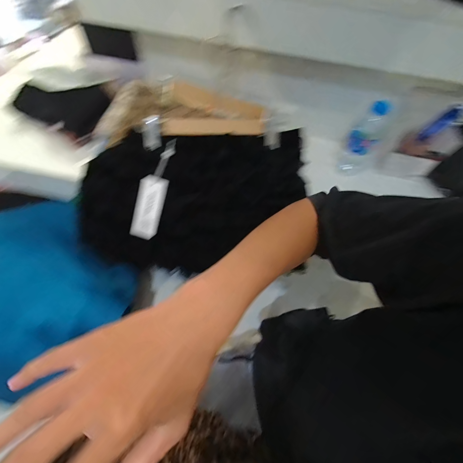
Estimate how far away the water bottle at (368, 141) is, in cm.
53.6
